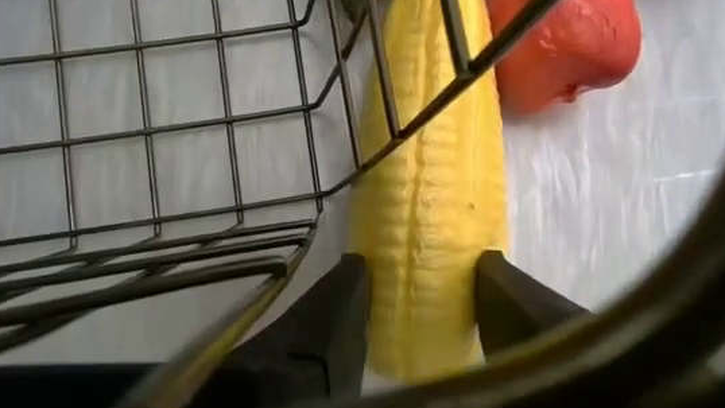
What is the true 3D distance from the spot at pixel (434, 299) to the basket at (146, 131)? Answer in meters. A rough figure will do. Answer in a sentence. Measured in 3D, the distance from the spot at pixel (434, 299) to the basket at (146, 131) is 0.10 m.
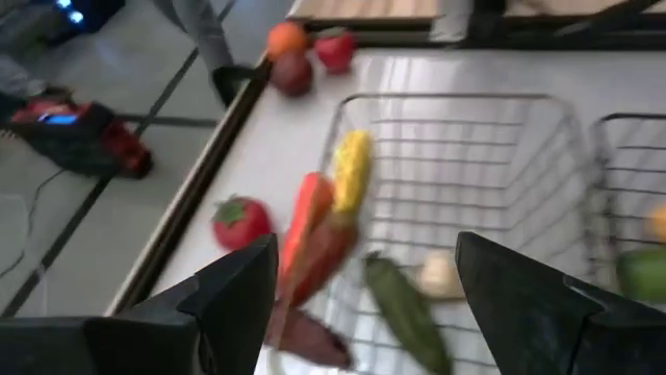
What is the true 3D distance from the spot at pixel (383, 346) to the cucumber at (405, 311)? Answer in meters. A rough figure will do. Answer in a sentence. Measured in 3D, the distance from the spot at pixel (383, 346) to the cucumber at (405, 311) is 0.05 m.
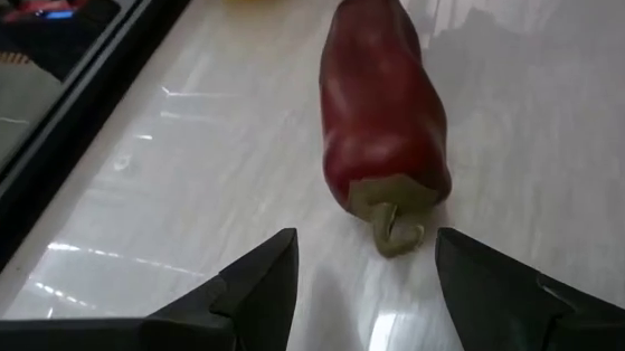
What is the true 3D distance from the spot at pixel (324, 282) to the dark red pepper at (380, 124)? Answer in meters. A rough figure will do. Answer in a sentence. Measured in 3D, the distance from the spot at pixel (324, 282) to the dark red pepper at (380, 124) is 0.06 m.
